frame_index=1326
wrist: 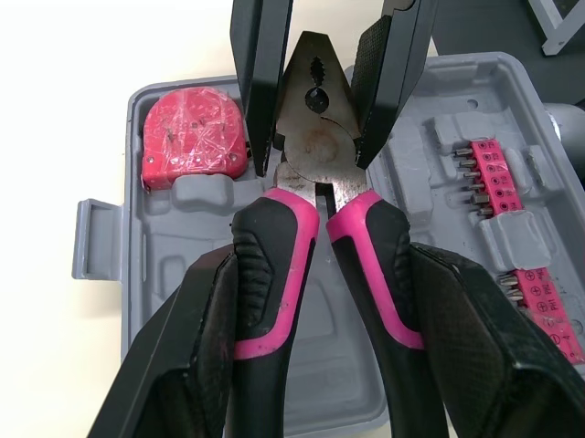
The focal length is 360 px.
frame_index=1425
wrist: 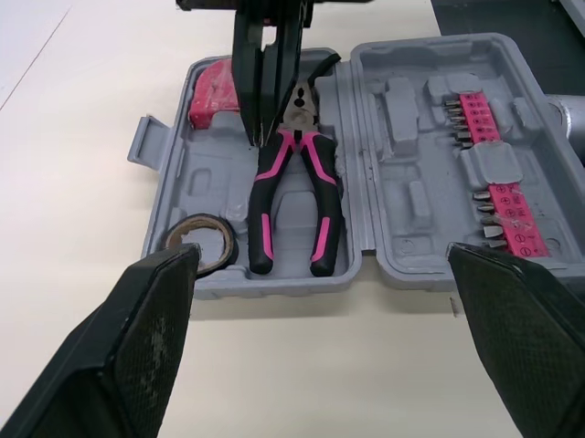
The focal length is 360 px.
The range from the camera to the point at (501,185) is 20 centimetres.
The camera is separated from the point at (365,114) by 24 centimetres.
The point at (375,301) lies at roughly 19 centimetres from the camera.
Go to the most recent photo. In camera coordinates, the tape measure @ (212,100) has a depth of 26 centimetres.
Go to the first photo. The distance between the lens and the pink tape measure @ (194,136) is 20 centimetres.
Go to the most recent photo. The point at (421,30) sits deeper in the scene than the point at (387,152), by 8 centimetres.
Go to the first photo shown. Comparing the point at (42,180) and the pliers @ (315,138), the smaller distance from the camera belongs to the pliers @ (315,138).
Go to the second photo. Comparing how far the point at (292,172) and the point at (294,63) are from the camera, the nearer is the point at (294,63).
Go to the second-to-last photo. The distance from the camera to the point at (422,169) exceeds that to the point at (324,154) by 10 centimetres.
